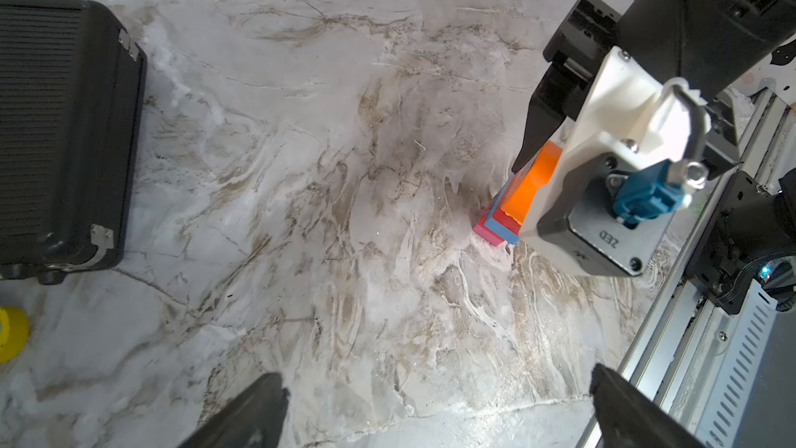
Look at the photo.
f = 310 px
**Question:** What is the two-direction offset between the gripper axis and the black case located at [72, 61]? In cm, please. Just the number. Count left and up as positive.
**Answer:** [28.4, 7.5]

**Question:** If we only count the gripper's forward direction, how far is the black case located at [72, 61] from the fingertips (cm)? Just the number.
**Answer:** 20.2

